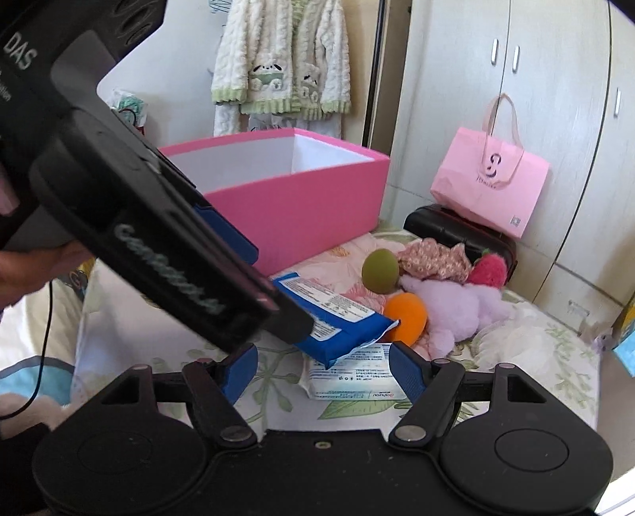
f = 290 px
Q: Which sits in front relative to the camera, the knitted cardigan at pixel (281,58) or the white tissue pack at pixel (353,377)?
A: white tissue pack
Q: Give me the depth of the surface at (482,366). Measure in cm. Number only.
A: 23.4
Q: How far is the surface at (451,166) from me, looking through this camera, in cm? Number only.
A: 78.8
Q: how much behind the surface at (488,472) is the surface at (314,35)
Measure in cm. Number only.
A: 80.6
